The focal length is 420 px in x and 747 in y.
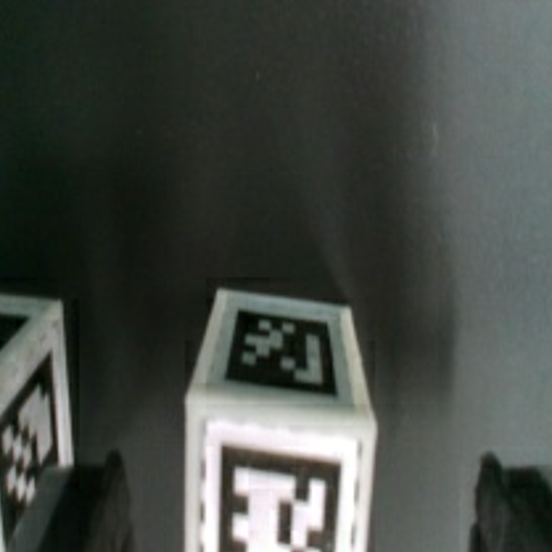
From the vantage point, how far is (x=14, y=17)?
8.7 centimetres

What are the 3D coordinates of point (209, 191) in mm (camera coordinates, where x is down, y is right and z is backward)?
(-11, -15, -93)

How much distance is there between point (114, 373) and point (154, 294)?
15 mm

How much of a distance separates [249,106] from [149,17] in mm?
23

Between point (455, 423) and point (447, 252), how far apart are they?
0.025 m

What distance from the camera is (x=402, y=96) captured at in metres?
0.089

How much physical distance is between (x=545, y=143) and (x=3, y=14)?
0.116m

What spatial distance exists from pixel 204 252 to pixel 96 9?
0.119ft

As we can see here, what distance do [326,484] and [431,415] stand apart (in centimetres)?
4.3

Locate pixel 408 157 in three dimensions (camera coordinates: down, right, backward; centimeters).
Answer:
(-1.5, 2.9, -9.2)

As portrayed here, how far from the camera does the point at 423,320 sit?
0.321 feet

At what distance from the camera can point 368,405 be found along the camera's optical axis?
73 millimetres

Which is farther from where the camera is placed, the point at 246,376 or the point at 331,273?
the point at 331,273

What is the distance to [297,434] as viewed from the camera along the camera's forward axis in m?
0.069

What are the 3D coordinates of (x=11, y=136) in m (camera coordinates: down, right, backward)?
(-0.017, -0.058, -0.091)

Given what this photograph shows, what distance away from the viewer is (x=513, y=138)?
0.091 metres

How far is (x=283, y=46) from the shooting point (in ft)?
0.288

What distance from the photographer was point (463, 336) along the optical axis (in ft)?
0.323

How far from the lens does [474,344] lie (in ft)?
0.324

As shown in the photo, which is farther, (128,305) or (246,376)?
(128,305)
